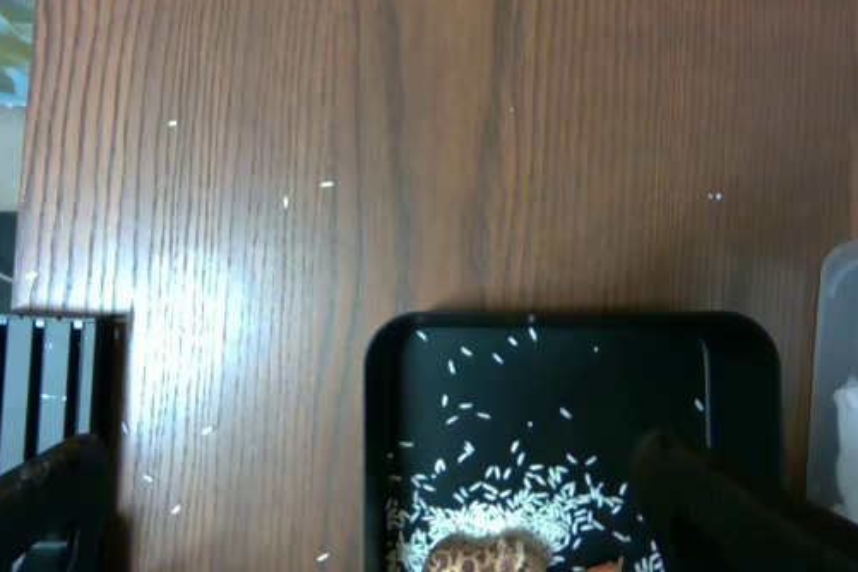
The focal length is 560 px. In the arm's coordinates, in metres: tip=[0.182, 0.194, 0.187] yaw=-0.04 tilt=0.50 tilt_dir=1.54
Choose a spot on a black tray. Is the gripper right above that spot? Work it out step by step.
Black tray: pixel (617, 367)
Going straight down, the gripper lands at: (371, 354)
Gap right in the image ≈ 0.126 m
Gap up in the image ≈ -0.009 m
Image right, in the arm's axes = (cos(yaw), sin(yaw)) = (cos(-0.04), sin(-0.04)) = (0.999, -0.040)
Image up, in the arm's axes = (-sin(yaw), cos(yaw)) = (0.040, 0.999)
Move = gap right · image right + gap up · image up = 0.126 · (0.999, -0.040) + (-0.009) · (0.040, 0.999) = (0.126, -0.014) m
New position = tip + move = (0.182, 0.194) + (0.126, -0.014) = (0.308, 0.180) m
Length of the move = √(0.126² + (-0.014)²) = 0.127 m
Lined up (within 0.02 m)? 0.127 ≥ 0.02, so no
